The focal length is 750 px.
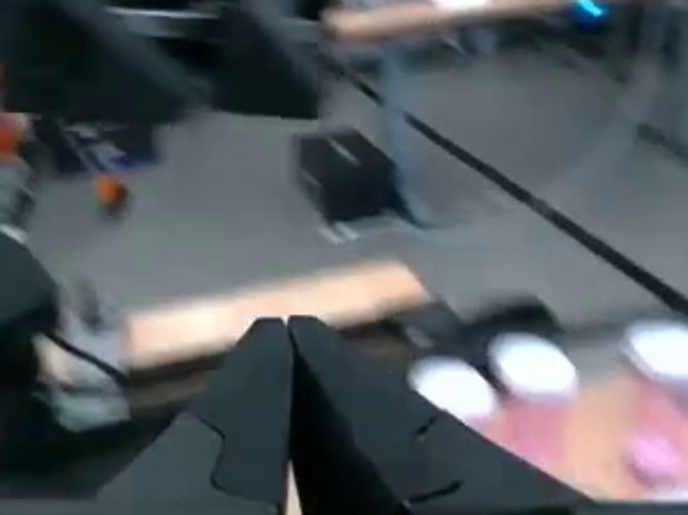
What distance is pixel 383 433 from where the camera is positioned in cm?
7.1

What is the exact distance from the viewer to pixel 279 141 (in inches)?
145.10

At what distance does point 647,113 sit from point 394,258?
1600 millimetres

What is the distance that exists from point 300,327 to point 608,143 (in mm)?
3415

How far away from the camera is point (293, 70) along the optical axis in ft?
0.90

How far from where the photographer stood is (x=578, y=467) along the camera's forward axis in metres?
0.35

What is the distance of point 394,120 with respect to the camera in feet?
9.34

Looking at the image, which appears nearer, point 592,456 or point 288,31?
point 288,31

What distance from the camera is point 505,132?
11.497 feet

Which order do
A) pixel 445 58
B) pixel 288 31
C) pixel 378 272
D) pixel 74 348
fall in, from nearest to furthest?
pixel 288 31, pixel 74 348, pixel 378 272, pixel 445 58

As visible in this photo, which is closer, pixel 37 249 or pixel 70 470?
pixel 70 470

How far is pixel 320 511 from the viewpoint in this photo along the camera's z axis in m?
0.09

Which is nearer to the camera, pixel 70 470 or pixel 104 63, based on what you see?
pixel 104 63

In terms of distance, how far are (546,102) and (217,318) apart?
339.9 centimetres

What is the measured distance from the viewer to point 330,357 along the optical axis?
9.0 cm

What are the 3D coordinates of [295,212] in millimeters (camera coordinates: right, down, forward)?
(-202, -179, 2961)

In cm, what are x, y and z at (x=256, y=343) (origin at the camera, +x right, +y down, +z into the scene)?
(-1.1, 1.1, 9.4)

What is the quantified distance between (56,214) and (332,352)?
3265 millimetres

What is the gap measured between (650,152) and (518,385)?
3113mm

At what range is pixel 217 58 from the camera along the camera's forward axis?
0.29 m

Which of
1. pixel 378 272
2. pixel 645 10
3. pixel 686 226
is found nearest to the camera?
pixel 378 272

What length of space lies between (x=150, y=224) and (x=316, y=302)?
2.34m

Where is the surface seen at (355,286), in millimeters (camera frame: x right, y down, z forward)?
(8, 28, 764)
